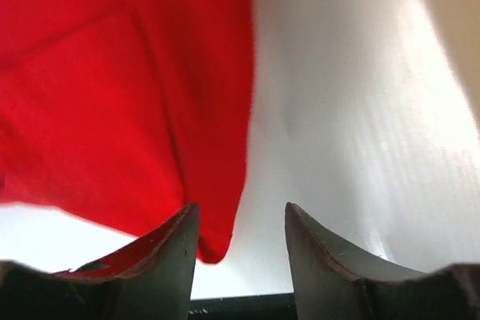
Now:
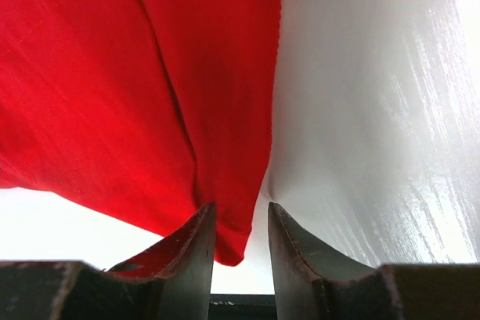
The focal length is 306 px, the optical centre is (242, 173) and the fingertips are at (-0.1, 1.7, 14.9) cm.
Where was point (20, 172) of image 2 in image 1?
[26, 190]
